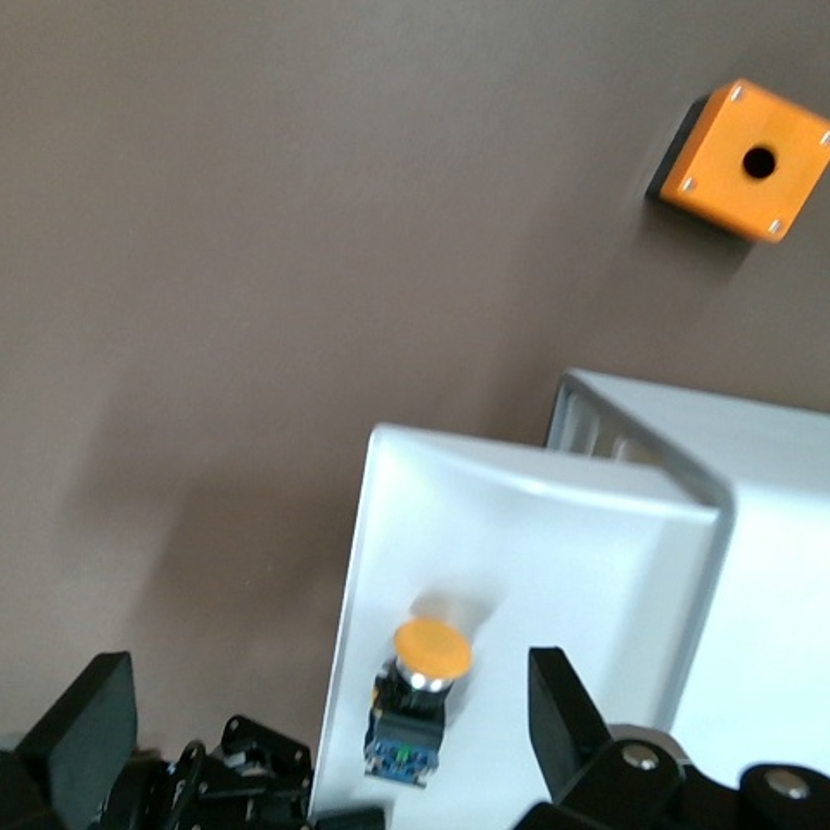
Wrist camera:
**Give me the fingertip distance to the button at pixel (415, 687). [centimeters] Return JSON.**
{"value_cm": 15.7}

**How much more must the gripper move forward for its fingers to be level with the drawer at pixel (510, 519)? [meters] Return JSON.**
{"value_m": 0.133}

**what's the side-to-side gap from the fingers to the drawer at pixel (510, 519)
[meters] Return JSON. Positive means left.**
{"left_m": -0.072}

